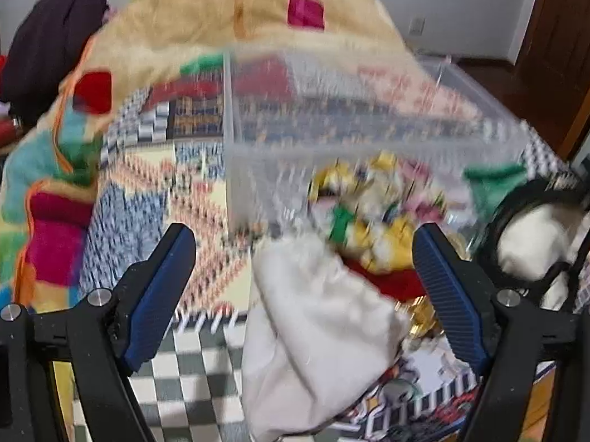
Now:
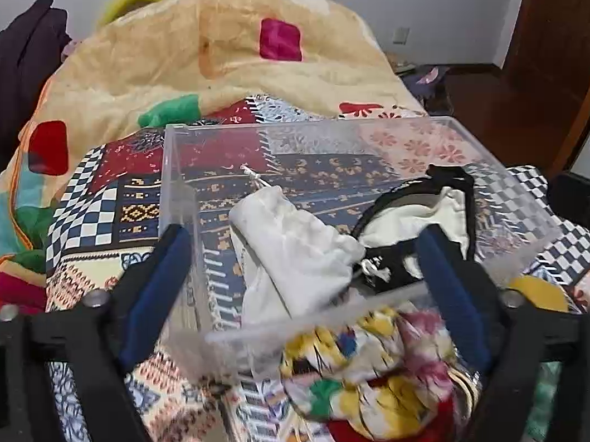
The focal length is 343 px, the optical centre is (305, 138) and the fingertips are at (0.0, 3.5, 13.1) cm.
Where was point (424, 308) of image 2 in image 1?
[418, 162]
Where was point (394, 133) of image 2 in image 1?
[403, 92]
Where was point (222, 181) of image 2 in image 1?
[259, 101]
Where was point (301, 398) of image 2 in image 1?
[322, 223]
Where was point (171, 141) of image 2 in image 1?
[223, 69]
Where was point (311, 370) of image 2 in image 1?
[332, 195]
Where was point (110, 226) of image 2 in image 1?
[164, 129]
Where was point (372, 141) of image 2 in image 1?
[385, 97]
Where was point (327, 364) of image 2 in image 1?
[345, 186]
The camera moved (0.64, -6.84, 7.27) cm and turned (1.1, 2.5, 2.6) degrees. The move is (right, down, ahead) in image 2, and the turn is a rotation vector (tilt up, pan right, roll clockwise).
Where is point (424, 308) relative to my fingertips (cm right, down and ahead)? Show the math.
Same point in image 1: (418, 162)
Lens distortion: too large to triangulate
Estimated depth ≈ 14.9 cm
Right of the camera ≈ 5.9 cm
Down from the camera ≈ 8.5 cm
Offset = (right, down, depth) - fingertips = (5.9, 8.5, 14.9) - (0.0, 3.5, 13.1) = (5.9, 5.0, 1.8) cm
Between the fingers? no
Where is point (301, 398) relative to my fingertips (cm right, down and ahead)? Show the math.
Same point in image 1: (322, 223)
Lens distortion: too large to triangulate
Estimated depth ≈ 12.8 cm
Right of the camera ≈ -0.2 cm
Down from the camera ≈ 12.4 cm
Offset = (right, down, depth) - fingertips = (-0.2, 12.4, 12.8) - (0.0, 3.5, 13.1) = (-0.2, 8.9, -0.3) cm
Between the fingers? no
